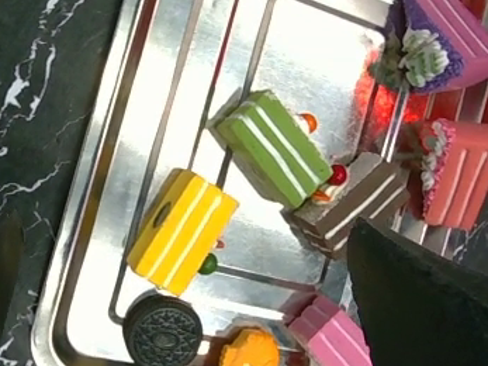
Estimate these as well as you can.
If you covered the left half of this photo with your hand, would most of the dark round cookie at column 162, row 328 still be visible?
no
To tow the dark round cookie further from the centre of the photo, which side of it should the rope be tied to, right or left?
left
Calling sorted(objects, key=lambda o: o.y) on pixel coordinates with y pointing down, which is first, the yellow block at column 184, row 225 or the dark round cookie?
the yellow block
